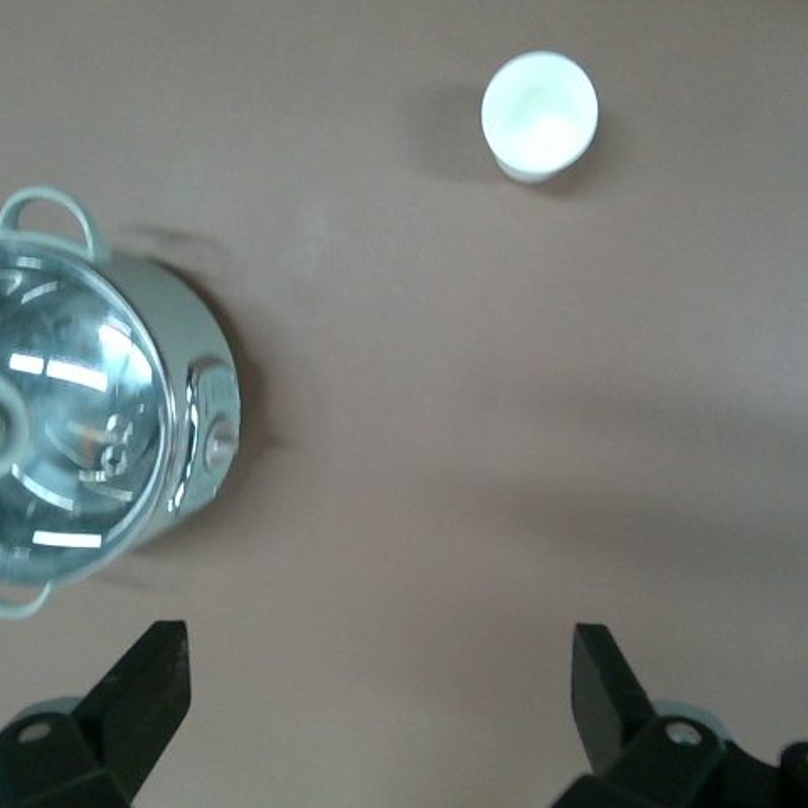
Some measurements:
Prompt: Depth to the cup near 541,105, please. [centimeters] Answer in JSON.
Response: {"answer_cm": 46.4}

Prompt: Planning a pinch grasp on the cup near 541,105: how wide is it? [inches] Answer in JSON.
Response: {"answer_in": 3.1}

